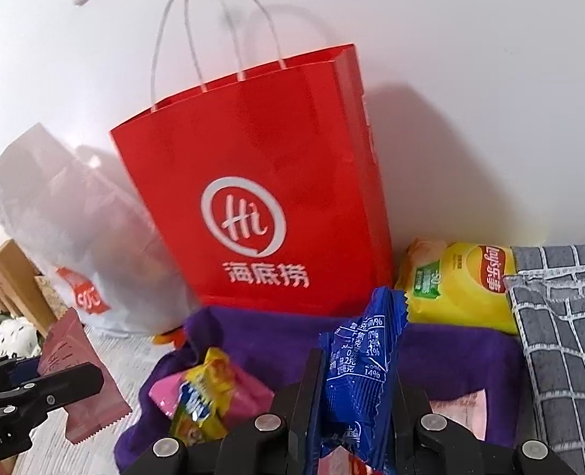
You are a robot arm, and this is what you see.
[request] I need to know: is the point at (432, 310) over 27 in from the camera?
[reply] No
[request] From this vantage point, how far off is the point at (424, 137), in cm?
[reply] 31.5 cm
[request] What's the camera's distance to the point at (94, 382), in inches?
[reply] 5.9 in
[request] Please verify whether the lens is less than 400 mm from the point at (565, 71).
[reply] Yes
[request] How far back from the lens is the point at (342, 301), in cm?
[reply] 30.9 cm
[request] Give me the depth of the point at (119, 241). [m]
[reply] 0.360 m
